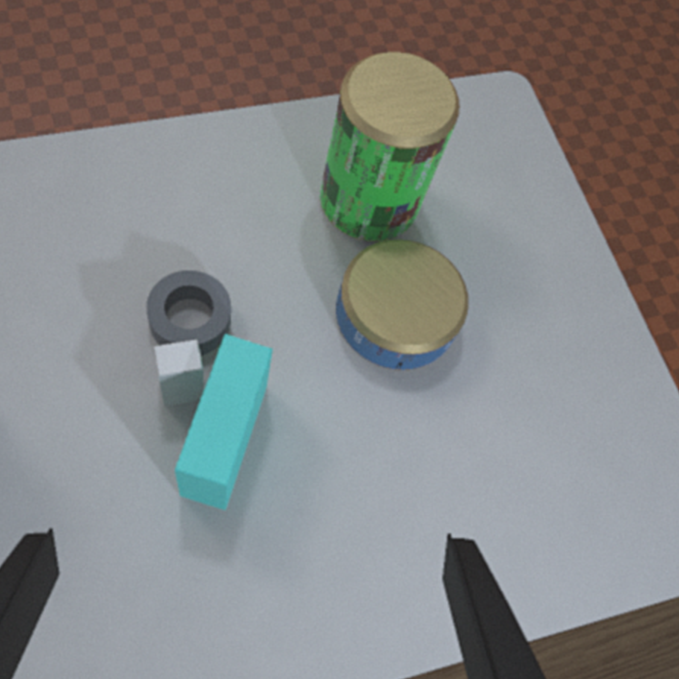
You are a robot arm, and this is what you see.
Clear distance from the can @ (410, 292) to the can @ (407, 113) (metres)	0.016 metres
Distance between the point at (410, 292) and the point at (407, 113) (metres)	0.111 metres
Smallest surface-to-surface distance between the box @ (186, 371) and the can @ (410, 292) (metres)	0.098 metres
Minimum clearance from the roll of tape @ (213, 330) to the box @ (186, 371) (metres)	0.011 metres
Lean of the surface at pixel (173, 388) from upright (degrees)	0 degrees
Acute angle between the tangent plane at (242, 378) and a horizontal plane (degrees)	0 degrees
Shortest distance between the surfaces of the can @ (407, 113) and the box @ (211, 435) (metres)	0.131 metres
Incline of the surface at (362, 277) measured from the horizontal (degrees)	0 degrees
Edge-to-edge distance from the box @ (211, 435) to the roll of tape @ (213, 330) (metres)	0.018 metres
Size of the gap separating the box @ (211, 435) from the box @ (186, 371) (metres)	0.006 metres
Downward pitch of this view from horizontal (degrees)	63 degrees
